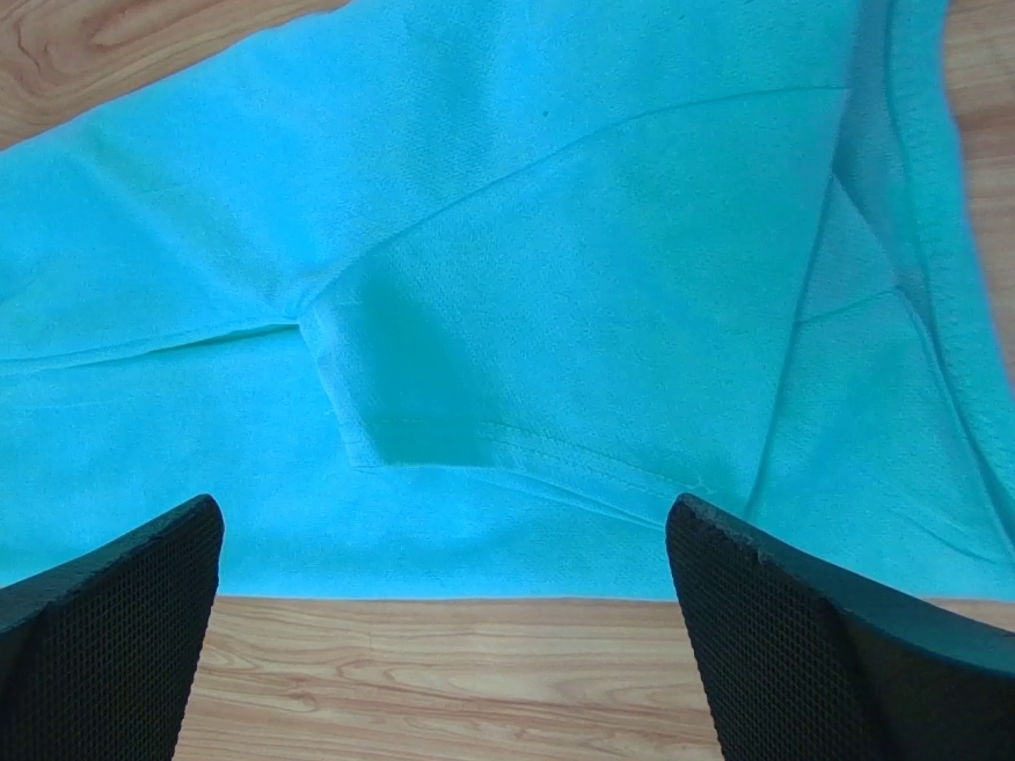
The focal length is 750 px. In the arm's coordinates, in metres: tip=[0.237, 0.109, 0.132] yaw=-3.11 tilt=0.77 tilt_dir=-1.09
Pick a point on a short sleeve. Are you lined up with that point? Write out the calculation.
Short sleeve: at (538, 330)
Spot straight below the gripper: (586, 402)
Gap right in the image ≈ -0.016 m
Gap up in the image ≈ 0.024 m
Image right, in the arm's axes = (cos(yaw), sin(yaw)) = (cos(-3.11), sin(-3.11)) = (-1.000, -0.032)
Image up, in the arm's axes = (-sin(yaw), cos(yaw)) = (0.032, -1.000)
Move = gap right * image right + gap up * image up = -0.016 * (-1.000, -0.032) + 0.024 * (0.032, -1.000) = (0.017, -0.023) m
Target = tip + move = (0.237, 0.109) + (0.017, -0.023) = (0.254, 0.086) m
Length of the move = sqrt(0.017^2 + (-0.023)^2) = 0.029 m
Lined up (within 0.02 m)? 0.029 >= 0.02, so no
